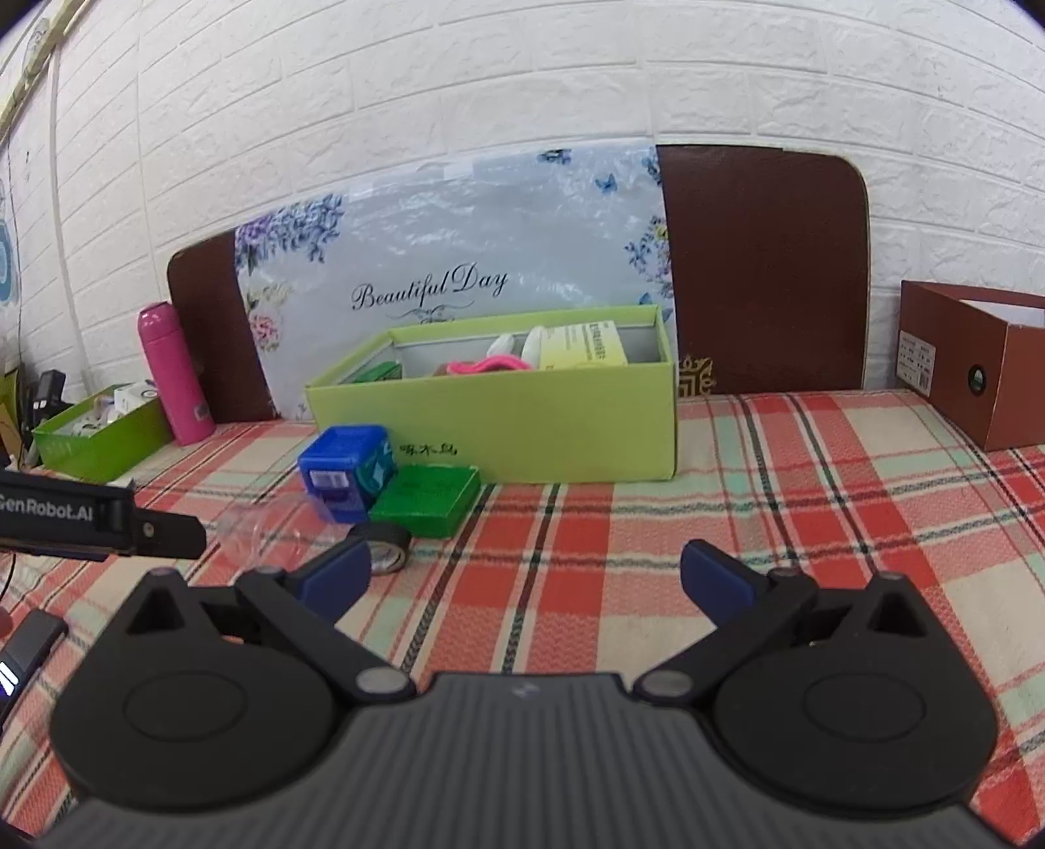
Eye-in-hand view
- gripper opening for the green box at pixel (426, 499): 6.8 cm.
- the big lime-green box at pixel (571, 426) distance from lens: 32.8 cm.
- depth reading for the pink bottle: 49.8 cm.
